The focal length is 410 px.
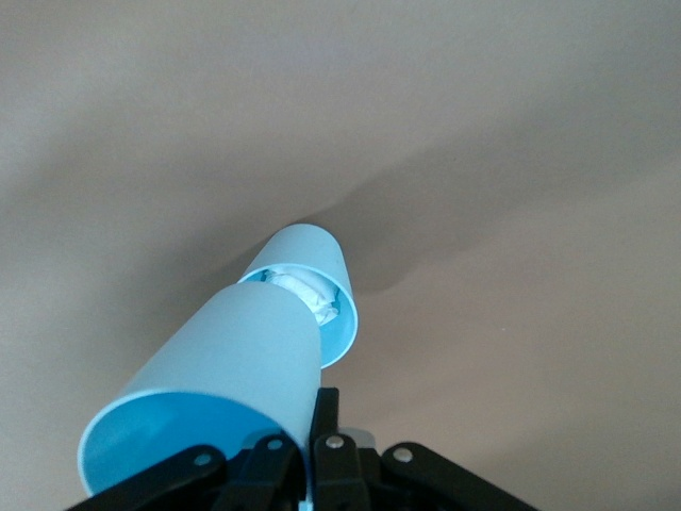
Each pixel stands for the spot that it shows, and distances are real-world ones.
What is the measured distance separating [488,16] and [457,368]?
0.27m

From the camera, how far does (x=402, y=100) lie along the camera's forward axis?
0.26 m

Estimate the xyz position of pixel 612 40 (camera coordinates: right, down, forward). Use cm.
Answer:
(16.0, -12.9, 24.3)

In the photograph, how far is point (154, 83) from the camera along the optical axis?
0.25m

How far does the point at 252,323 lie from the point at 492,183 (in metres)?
0.20

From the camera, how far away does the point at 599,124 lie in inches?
10.43

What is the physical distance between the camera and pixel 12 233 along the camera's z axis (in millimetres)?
296

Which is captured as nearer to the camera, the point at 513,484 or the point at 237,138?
the point at 237,138

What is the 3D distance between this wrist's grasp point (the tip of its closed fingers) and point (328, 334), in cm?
8.7

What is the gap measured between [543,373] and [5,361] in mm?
468

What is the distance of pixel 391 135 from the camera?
0.885 ft

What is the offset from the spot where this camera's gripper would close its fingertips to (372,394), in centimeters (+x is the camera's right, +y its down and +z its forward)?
(3.8, 6.5, 20.9)

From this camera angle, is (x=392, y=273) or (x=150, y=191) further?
(x=392, y=273)

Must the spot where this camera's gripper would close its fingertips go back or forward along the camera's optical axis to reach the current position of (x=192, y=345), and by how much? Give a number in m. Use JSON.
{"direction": "back", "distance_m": 0.026}

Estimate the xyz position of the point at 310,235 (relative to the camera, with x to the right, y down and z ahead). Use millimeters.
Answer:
(-22, -14, 272)

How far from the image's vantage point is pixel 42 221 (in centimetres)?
29.3

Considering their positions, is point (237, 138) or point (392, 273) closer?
point (237, 138)

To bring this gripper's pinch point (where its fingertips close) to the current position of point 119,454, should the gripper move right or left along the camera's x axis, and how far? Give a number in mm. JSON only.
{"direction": "left", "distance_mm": 68}

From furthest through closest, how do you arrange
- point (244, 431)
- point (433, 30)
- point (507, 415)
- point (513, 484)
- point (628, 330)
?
point (513, 484)
point (507, 415)
point (628, 330)
point (433, 30)
point (244, 431)

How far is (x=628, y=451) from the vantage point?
41.0cm

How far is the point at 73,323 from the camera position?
33.2cm

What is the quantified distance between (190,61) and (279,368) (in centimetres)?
20.2

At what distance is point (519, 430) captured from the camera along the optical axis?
0.40m

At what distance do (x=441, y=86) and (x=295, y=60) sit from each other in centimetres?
9.2

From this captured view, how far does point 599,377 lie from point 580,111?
0.24m

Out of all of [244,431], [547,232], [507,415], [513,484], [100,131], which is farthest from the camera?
[513,484]

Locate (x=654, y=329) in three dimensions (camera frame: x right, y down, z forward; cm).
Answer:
(26.0, 6.0, 34.0)
